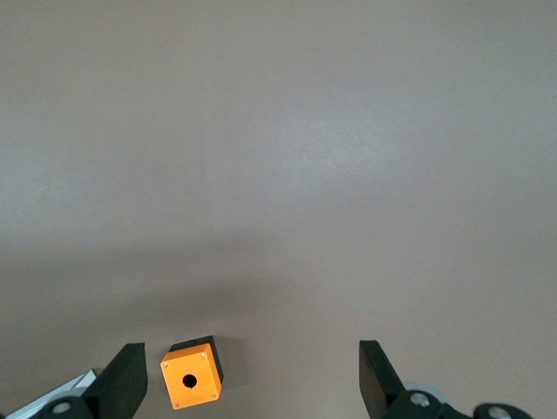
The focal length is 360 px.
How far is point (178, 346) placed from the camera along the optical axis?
59.5 cm

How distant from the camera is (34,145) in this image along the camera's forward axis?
22.83 inches

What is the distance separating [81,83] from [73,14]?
0.105 meters

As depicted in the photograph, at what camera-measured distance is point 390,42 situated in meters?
0.575

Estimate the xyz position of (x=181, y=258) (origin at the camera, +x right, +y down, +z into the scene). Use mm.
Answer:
(-160, 81, 595)

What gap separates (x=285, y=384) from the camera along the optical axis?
0.611 metres

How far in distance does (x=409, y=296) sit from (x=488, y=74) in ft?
1.244

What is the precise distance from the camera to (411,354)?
609 millimetres

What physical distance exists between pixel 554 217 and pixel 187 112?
0.625m

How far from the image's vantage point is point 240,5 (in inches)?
22.40

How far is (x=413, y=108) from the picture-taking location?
582 millimetres

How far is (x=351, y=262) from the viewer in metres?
0.598

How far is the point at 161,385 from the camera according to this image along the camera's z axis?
23.94 inches

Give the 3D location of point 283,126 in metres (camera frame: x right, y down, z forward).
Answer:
(0.008, -0.132, 0.583)

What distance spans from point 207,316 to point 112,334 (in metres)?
0.163

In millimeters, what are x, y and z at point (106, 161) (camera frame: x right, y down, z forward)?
(-278, -78, 584)

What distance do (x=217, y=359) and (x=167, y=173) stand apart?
0.314 meters

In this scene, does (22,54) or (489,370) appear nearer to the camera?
(22,54)

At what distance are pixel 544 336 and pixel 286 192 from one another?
0.503m
